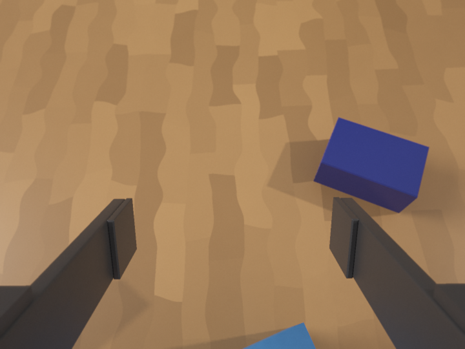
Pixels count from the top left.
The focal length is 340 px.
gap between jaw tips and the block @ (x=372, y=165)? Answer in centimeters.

12.1 centimetres

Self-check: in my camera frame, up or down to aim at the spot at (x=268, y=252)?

Down

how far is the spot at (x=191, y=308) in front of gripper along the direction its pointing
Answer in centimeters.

5.2 centimetres

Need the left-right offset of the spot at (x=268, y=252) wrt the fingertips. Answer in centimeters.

Right 2.4 centimetres

